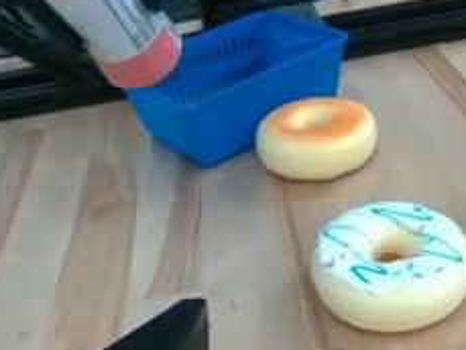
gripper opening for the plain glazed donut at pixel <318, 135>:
7.9 cm
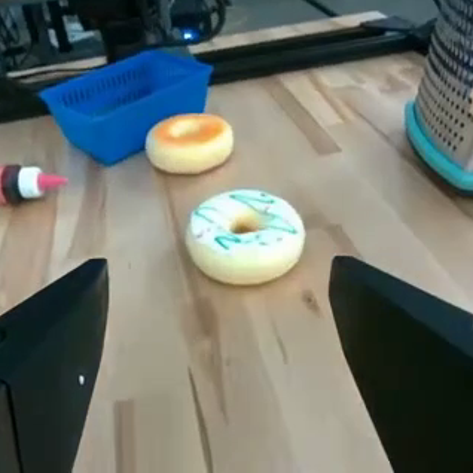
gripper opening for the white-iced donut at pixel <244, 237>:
7.8 cm
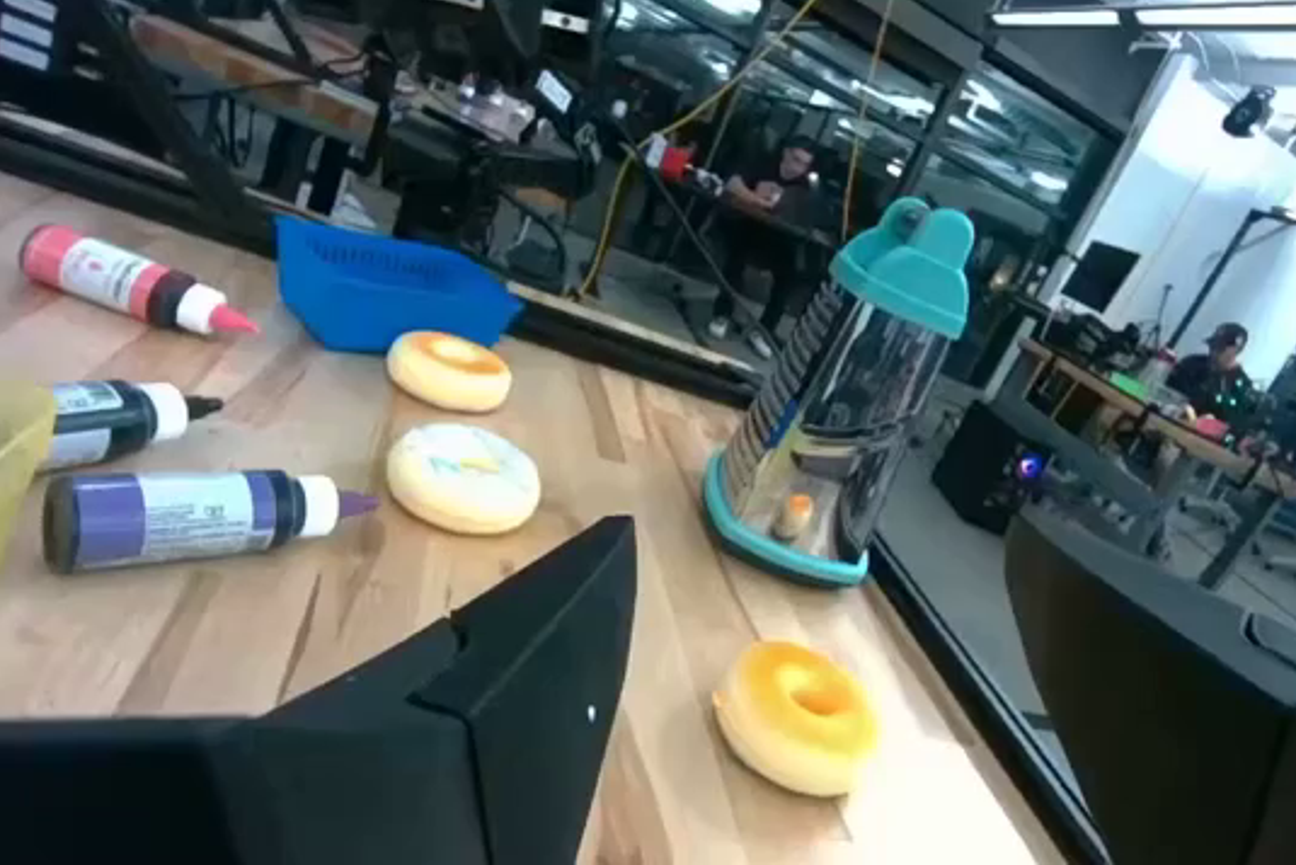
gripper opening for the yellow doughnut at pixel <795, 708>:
7.2 cm
